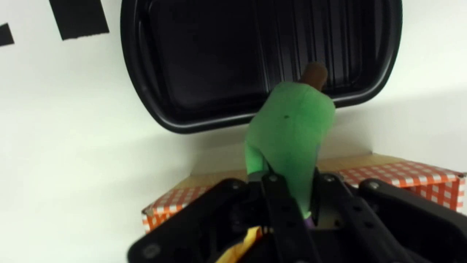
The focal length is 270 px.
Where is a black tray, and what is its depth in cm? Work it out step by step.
Position in the image: (208, 54)
Edge pixels: (126, 67), (393, 67)
Size in pixels = 393 - 126 = 267 px
Actual size ≈ 25.7 cm
Distance from the camera = focal length · actual size / size in pixels = 270 · 25.7 / 267 = 26.0 cm
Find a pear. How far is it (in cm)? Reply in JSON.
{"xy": [291, 116], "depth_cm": 15.2}
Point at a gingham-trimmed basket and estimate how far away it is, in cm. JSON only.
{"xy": [394, 174], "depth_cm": 23.3}
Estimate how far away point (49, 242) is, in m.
0.360
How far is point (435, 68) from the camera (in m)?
0.287
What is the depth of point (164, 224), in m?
0.096
